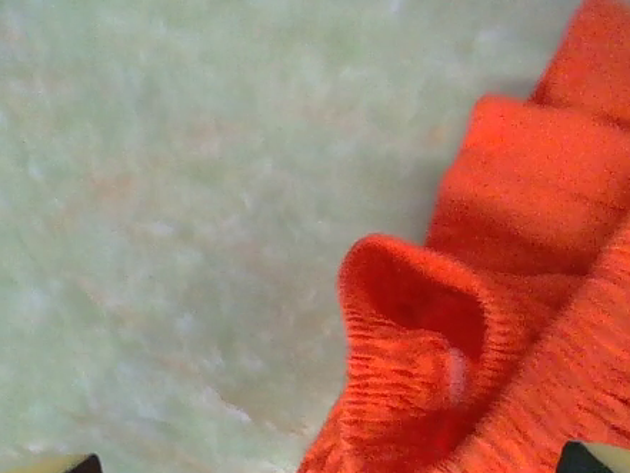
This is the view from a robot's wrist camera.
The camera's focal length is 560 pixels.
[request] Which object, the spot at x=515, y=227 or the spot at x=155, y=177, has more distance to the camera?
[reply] The spot at x=155, y=177
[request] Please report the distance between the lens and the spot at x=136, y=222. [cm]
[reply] 35.3 cm
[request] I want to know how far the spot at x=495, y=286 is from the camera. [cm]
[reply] 21.9 cm
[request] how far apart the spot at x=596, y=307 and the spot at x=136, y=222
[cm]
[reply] 26.5 cm
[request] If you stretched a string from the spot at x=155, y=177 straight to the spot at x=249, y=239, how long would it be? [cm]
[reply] 7.7 cm
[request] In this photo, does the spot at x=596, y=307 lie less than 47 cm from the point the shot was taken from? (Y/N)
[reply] Y
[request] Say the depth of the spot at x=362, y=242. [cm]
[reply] 24.4 cm
